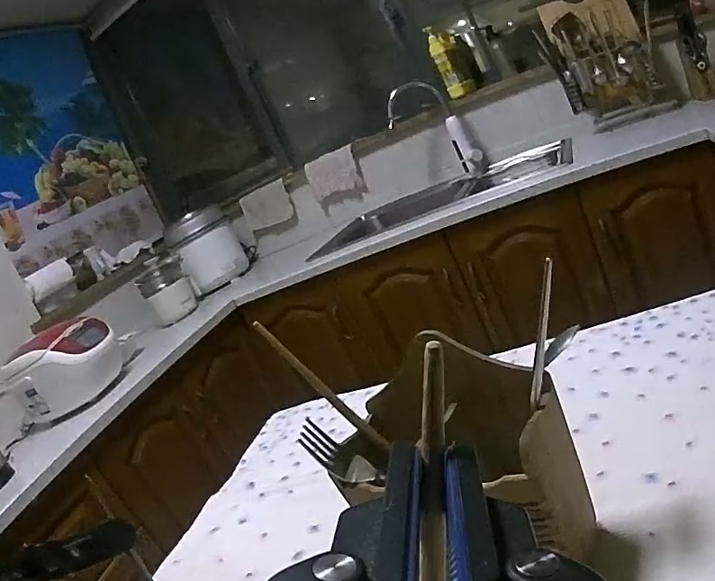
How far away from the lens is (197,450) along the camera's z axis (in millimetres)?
1420

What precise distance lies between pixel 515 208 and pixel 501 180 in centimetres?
20.2

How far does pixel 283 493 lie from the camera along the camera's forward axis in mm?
616

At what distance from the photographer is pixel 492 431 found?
1.165 ft

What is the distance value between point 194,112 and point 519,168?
153.1cm

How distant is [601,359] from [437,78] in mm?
1622

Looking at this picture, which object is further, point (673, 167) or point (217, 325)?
point (217, 325)

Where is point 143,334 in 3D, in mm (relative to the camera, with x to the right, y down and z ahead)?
(-772, 151, 1890)

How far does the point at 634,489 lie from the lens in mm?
370

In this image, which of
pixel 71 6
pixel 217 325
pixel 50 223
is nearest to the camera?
pixel 217 325

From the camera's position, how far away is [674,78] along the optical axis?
4.713ft

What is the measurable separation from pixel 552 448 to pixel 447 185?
160.5 cm

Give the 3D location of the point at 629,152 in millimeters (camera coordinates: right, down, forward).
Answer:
(623, -329, 1156)

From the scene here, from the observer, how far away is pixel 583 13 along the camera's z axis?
1.381 metres

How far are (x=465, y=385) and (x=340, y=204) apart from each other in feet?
5.785

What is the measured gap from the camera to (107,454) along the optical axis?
3.873 ft

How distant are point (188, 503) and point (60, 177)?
1.471m

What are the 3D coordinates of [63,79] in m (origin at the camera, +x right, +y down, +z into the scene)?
(-1.362, -0.956, 2.147)

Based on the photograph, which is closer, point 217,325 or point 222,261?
point 217,325

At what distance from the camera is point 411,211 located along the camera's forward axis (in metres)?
1.728

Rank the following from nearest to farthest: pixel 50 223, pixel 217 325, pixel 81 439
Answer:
1. pixel 81 439
2. pixel 217 325
3. pixel 50 223

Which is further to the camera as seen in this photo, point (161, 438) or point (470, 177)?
point (470, 177)

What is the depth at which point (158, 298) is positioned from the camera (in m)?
1.798
